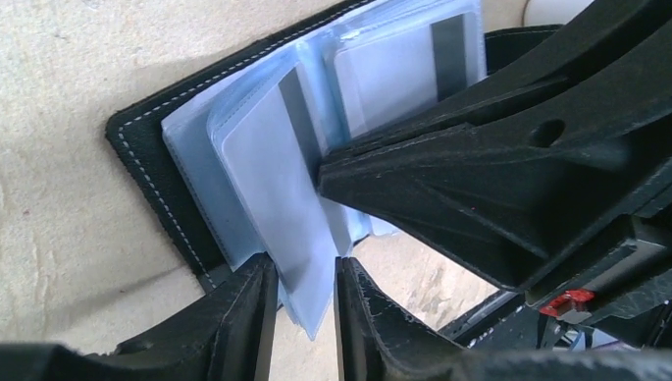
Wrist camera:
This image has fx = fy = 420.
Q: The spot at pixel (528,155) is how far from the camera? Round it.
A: 0.11 meters
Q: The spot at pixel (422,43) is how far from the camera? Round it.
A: 0.15 meters
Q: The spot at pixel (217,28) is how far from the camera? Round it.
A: 0.13 meters
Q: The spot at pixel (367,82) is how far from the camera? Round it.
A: 0.15 meters
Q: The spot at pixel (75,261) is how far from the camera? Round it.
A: 0.13 meters
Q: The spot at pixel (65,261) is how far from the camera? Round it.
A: 0.12 meters
